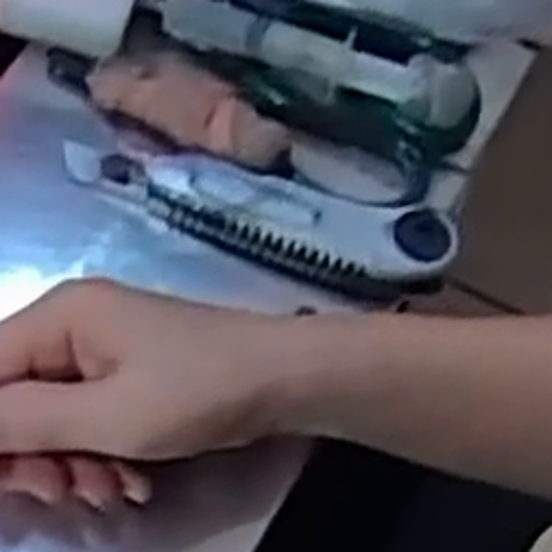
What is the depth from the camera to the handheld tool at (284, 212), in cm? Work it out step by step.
Edges: (65, 169), (457, 255)
Physical size parallel to the image plane ≈ 16.2 cm
Size in the image = √((457 − 65)² + (255 − 169)²) = 401 px
Focal length ≈ 1430 px
Distance = focal length × physical size ÷ size in the image = 1430 × 16.2 ÷ 401 = 57.8 cm
